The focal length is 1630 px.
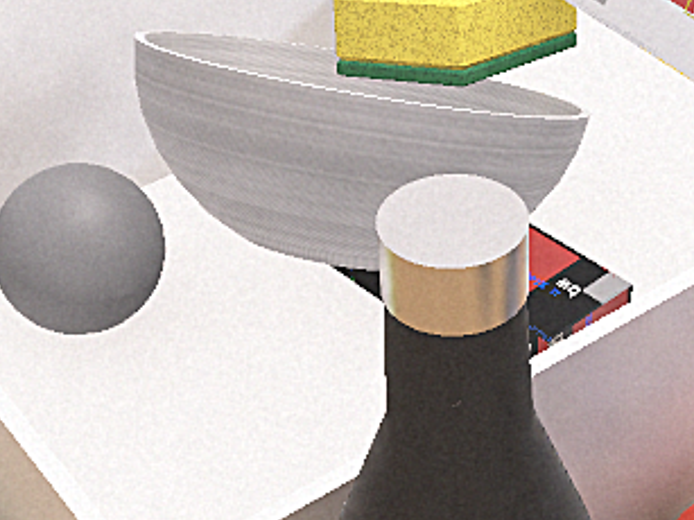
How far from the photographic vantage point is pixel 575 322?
0.58 m

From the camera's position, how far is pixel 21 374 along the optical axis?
632 mm

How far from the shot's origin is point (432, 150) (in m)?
0.51

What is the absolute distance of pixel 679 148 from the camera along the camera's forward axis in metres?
0.72

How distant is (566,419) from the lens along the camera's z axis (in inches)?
18.24
